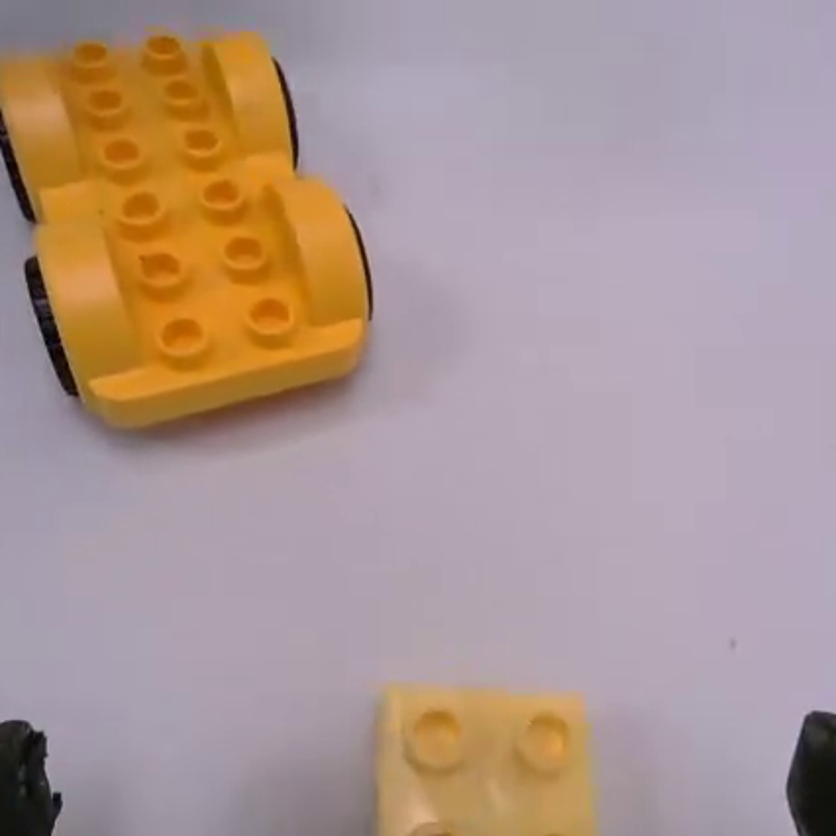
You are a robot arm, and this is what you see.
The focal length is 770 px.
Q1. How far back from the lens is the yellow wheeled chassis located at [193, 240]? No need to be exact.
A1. 6 inches

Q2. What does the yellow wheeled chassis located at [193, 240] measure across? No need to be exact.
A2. 2 inches

